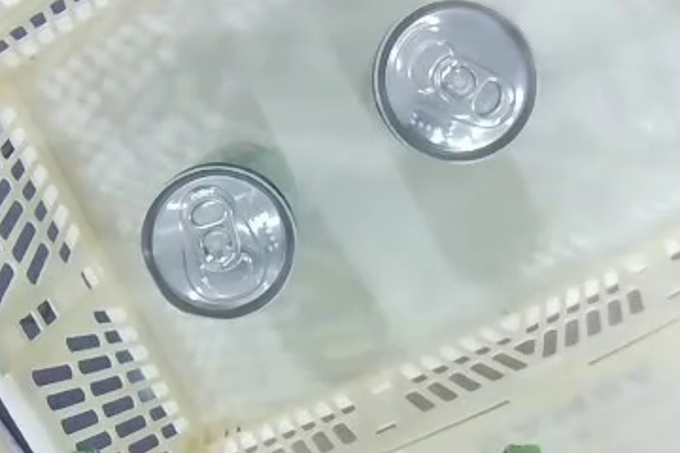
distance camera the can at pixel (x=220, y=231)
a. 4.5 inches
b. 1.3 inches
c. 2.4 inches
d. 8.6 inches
d
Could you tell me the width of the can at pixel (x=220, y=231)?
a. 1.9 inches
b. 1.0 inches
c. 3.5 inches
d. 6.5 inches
a
